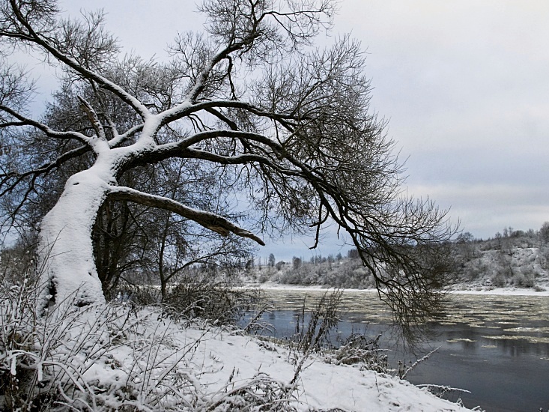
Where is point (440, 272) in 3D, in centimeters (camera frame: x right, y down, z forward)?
(327, 130, 813)

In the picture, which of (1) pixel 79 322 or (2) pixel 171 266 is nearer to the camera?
(1) pixel 79 322

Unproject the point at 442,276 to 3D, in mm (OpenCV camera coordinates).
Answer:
(3378, 1423, 8314)

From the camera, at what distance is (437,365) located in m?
13.0

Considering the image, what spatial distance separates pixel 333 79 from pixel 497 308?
3116 cm

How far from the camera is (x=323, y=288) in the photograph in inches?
2636

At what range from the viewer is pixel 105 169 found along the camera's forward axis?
7.47m

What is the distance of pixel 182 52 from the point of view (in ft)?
35.9

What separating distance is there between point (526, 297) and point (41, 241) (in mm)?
55701

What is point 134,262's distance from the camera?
11140mm

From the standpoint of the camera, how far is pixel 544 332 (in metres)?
19.4

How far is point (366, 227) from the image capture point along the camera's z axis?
345 inches

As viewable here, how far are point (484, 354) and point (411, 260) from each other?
899 cm

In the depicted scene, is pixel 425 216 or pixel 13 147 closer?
pixel 425 216

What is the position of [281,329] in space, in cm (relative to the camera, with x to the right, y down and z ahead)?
(29, 493, 1692)

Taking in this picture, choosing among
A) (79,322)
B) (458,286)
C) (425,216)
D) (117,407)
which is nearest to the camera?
(117,407)

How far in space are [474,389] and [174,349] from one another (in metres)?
8.90

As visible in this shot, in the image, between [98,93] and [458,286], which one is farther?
[458,286]

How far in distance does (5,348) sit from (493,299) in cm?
5021

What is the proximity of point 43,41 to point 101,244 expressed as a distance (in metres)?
4.65

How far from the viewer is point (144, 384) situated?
2996 millimetres

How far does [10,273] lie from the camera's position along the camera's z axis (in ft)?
17.1

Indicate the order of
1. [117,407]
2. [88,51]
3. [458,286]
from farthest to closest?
1. [458,286]
2. [88,51]
3. [117,407]
